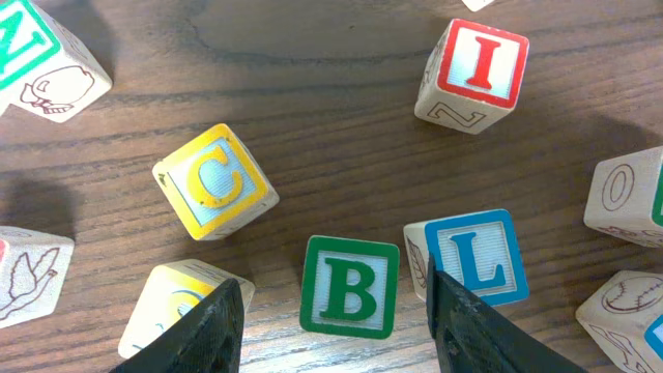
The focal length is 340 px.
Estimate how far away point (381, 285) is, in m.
0.108
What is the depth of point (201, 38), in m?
0.153
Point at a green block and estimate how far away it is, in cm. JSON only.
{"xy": [350, 265], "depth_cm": 10.8}
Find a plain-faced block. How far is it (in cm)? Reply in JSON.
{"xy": [35, 252], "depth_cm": 11.9}
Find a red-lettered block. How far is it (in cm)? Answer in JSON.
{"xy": [474, 66], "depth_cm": 12.0}
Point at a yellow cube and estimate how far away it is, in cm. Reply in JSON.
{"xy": [218, 188], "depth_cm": 11.2}
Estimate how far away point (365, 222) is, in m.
0.141
